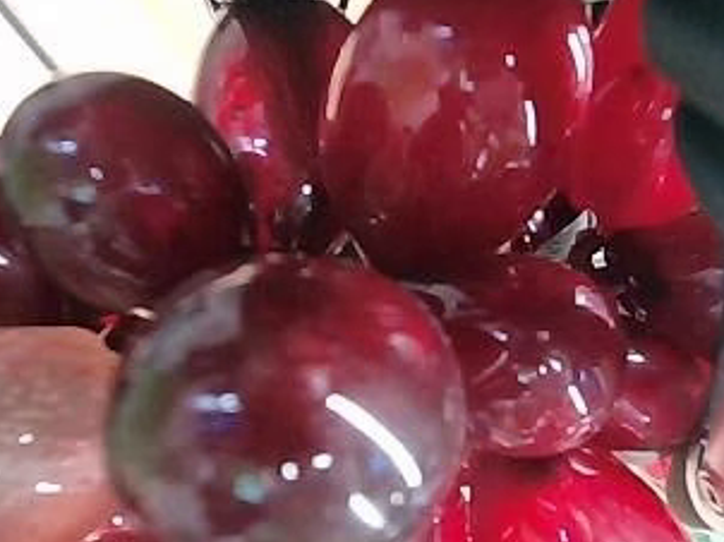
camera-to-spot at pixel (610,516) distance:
7.8 cm.
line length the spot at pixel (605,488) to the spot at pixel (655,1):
4.9 cm.
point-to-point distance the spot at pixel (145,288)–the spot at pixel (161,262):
0.3 cm.
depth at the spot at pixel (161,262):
8.3 cm.
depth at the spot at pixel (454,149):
7.7 cm.
